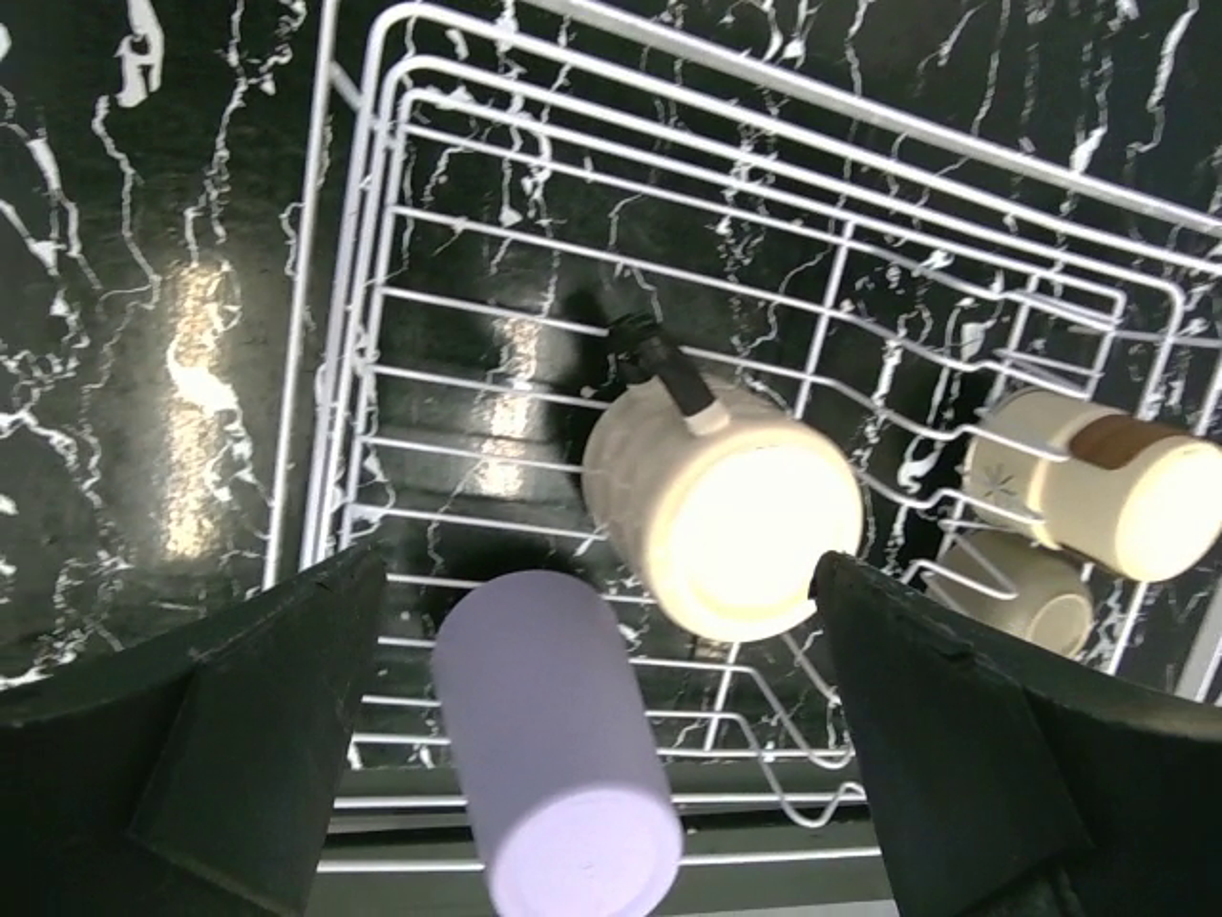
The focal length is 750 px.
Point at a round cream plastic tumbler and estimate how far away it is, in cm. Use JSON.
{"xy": [718, 495], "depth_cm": 24.7}
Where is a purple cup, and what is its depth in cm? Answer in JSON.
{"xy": [575, 822], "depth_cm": 21.7}
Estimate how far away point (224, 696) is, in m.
0.086
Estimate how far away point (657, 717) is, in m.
0.396
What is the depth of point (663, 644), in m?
0.385
